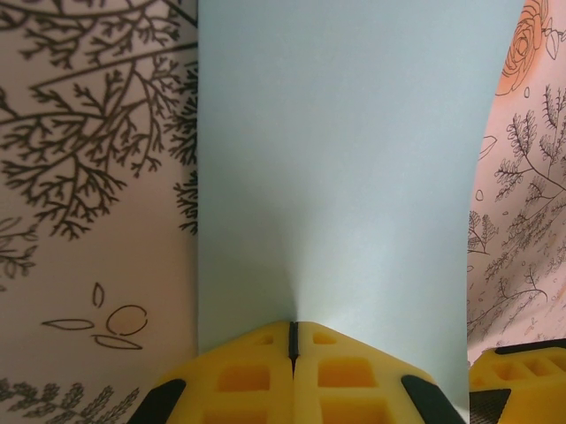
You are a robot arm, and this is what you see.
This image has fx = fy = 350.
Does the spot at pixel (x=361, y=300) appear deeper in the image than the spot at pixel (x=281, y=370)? yes
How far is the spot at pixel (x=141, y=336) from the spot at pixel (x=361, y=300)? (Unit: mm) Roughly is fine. 62
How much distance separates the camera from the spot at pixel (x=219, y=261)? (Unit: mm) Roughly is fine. 72
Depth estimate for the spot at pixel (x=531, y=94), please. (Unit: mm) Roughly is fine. 116
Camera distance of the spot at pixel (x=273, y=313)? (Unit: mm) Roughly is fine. 86
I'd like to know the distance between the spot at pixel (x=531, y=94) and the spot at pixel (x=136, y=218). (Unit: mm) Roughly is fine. 130
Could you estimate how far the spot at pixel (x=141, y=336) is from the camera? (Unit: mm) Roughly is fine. 69
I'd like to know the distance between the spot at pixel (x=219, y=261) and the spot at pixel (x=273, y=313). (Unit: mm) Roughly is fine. 23
